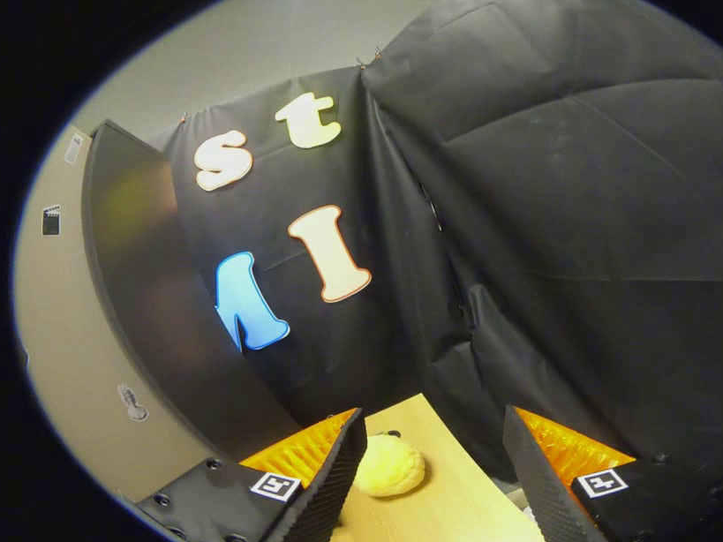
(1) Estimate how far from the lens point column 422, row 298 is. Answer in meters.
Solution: 0.87 meters
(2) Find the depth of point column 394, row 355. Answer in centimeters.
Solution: 89 centimeters
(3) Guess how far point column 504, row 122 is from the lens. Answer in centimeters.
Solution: 47 centimeters
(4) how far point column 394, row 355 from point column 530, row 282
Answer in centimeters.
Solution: 51 centimeters
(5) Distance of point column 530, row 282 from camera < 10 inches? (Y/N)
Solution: N
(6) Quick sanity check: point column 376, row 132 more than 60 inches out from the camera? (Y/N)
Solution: N
